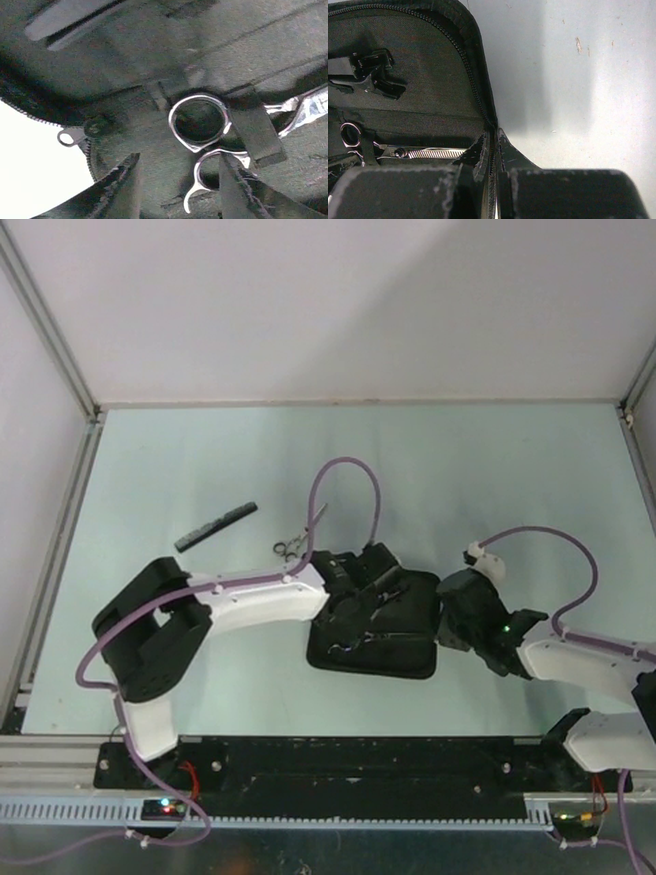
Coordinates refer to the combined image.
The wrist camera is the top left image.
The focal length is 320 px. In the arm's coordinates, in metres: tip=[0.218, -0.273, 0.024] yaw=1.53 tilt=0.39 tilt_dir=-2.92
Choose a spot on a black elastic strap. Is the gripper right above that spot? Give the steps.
Black elastic strap: at (256, 132)
Where the gripper would land: (182, 151)
Gap right in the picture ~ 0.033 m
Gap up in the picture ~ 0.015 m
Picture right, in the arm's axes = (cos(yaw), sin(yaw)) = (cos(1.53), sin(1.53)) = (0.041, 0.999)
Picture up, in the arm's axes = (-sin(yaw), cos(yaw)) = (-0.999, 0.041)
Move = gap right * picture right + gap up * picture up = 0.033 * (0.041, 0.999) + 0.015 * (-0.999, 0.041) = (-0.014, 0.034) m
New position = tip + move = (0.218, -0.273) + (-0.014, 0.034) = (0.204, -0.239) m
Length of the move = sqrt((-0.014)**2 + 0.034**2) = 0.037 m
Lined up (within 0.02 m)? 0.037 >= 0.02, so no
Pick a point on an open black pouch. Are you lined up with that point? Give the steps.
Open black pouch: at (326, 10)
Where the gripper would land: (182, 151)
Gap right in the picture ~ 0.055 m
Gap up in the picture ~ 0.067 m
Picture right, in the arm's axes = (cos(yaw), sin(yaw)) = (cos(1.53), sin(1.53)) = (0.041, 0.999)
Picture up, in the arm's axes = (-sin(yaw), cos(yaw)) = (-0.999, 0.041)
Move = gap right * picture right + gap up * picture up = 0.055 * (0.041, 0.999) + 0.067 * (-0.999, 0.041) = (-0.065, 0.058) m
New position = tip + move = (0.218, -0.273) + (-0.065, 0.058) = (0.153, -0.215) m
Length of the move = sqrt((-0.065)**2 + 0.058**2) = 0.087 m
Lined up (within 0.02 m)? 0.087 >= 0.02, so no
